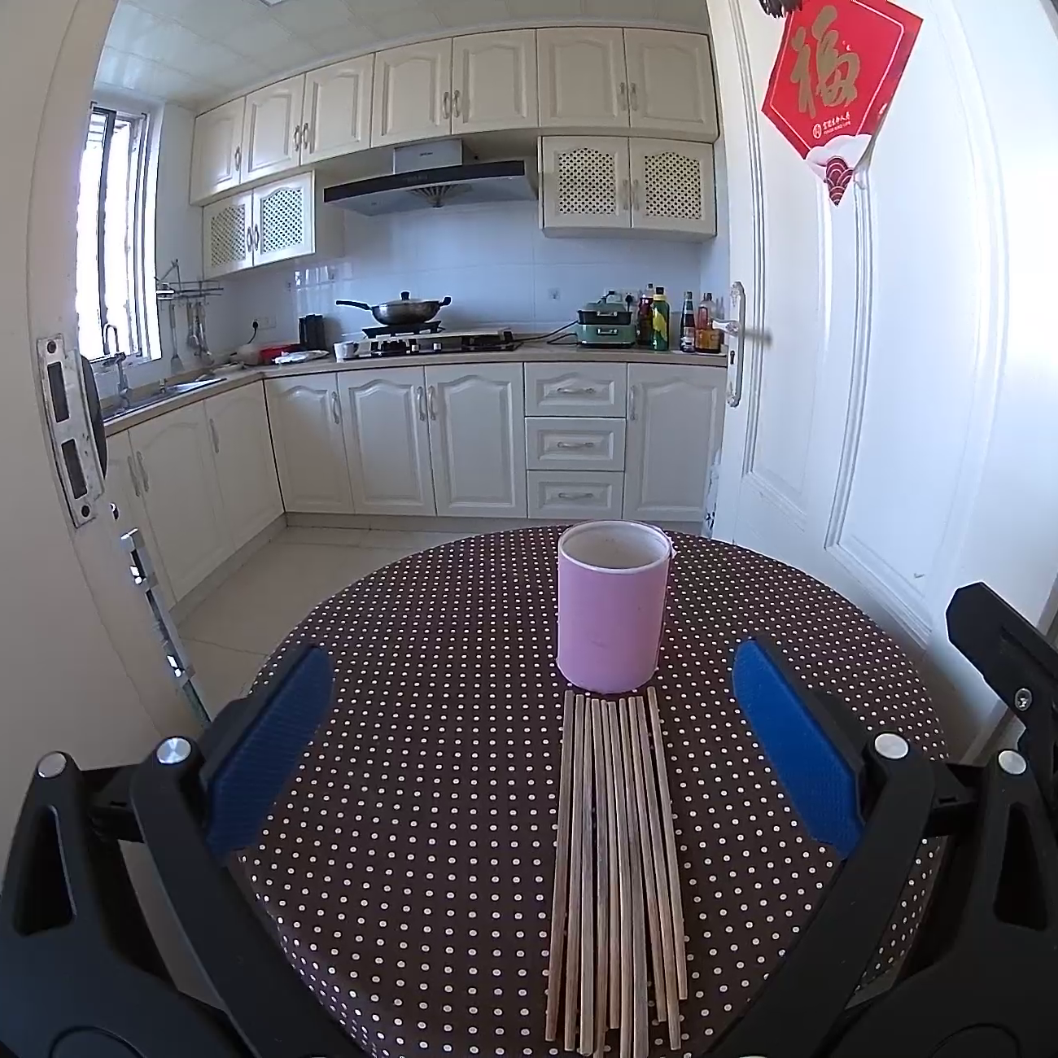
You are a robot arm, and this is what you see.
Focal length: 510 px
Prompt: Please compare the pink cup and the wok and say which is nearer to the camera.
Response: the pink cup

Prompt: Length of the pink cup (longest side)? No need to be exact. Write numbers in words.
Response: eleven centimetres

